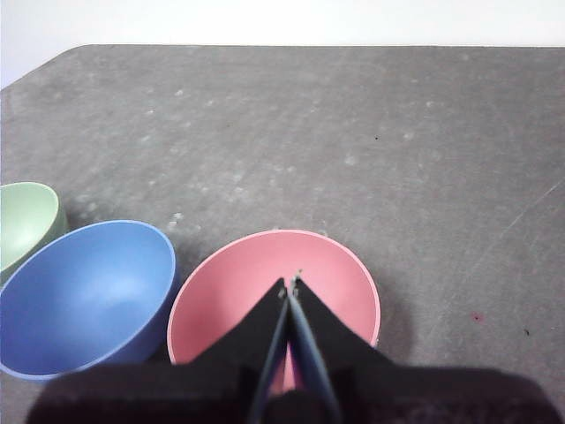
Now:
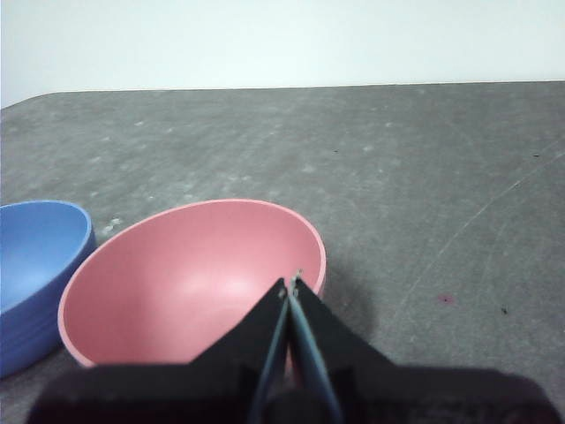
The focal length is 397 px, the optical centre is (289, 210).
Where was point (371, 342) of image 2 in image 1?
[411, 356]
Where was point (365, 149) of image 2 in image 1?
[405, 137]
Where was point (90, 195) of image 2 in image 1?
[149, 184]
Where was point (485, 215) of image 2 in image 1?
[519, 227]
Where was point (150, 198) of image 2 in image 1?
[204, 190]
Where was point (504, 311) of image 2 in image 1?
[527, 332]
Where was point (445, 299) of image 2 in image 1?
[476, 317]
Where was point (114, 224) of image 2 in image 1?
[177, 219]
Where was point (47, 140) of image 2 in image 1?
[93, 112]
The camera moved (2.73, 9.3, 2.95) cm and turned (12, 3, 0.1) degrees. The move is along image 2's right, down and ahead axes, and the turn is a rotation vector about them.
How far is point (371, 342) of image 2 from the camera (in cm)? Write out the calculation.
In image 1: (411, 356)
Lens distortion: small
Without the rotation = (411, 356) rotated by (-12, -3, -0.1) degrees = (401, 456)
Shift in y = 456 − 342 = 114 px
Pixels from centre = 456 − 210 = 246 px
Depth = (focal length × move down − pixels from centre × move ahead) ÷ shift = (397 × 9.3 − 246 × 2.95) ÷ 114 = (3692.1 − 725.7) ÷ 114 = 2966.4 ÷ 114 = 26.0 cm
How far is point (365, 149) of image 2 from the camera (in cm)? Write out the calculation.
In image 1: (405, 137)
Lens distortion: small
Without the rotation = (405, 137) rotated by (-12, -3, -0.1) degrees = (381, 221)
Shift in y = 221 − 149 = 72 px
Pixels from centre = 221 − 210 = 11 px
Depth = (focal length × move down − pixels from centre × move ahead) ÷ shift = (397 × 9.3 − 11 × 2.95) ÷ 72 = (3692.1 − 32.45) ÷ 72 = 3659.65 ÷ 72 = 50.8 cm
